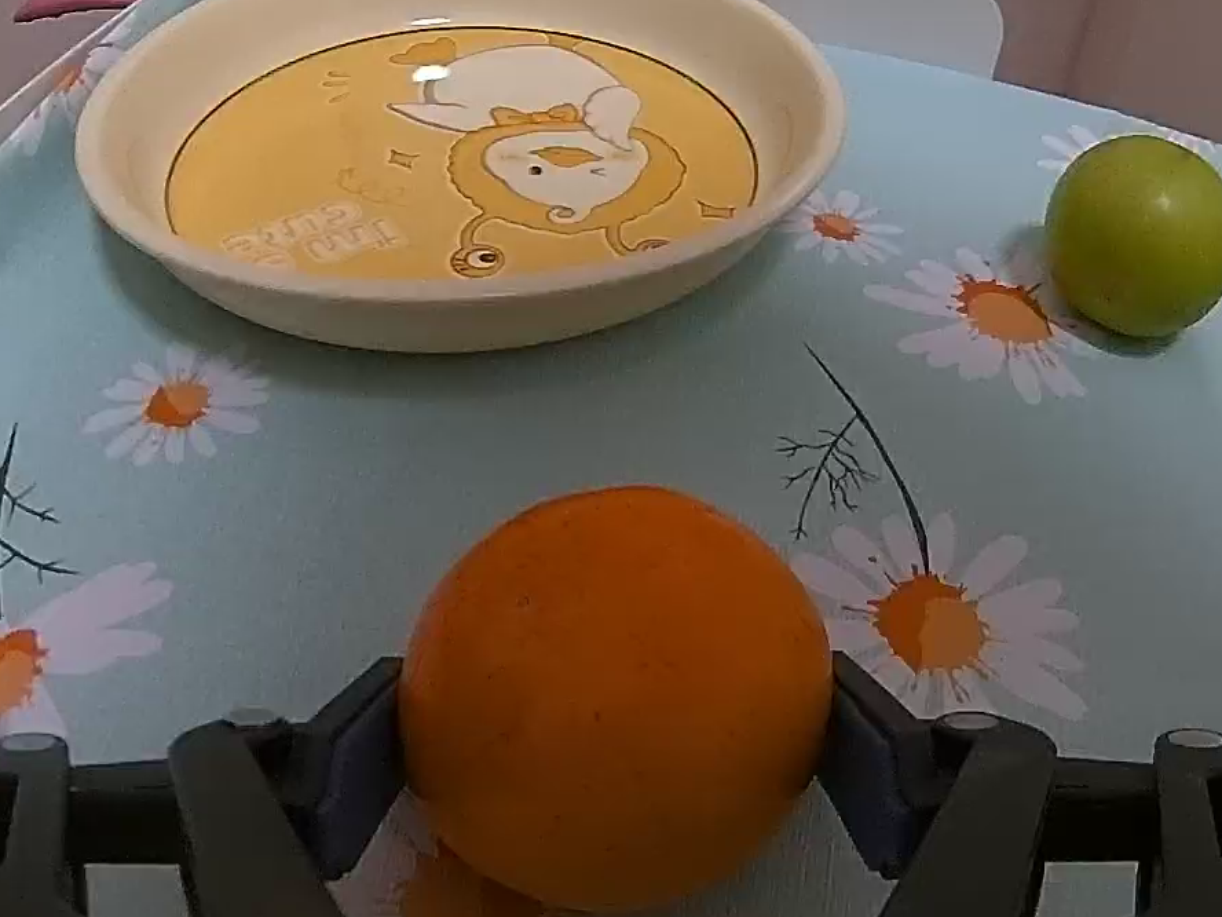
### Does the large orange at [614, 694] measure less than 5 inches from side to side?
Yep

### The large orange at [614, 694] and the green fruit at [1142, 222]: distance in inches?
7.3

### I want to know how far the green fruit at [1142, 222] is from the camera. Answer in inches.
8.7

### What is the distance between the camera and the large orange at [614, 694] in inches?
4.6

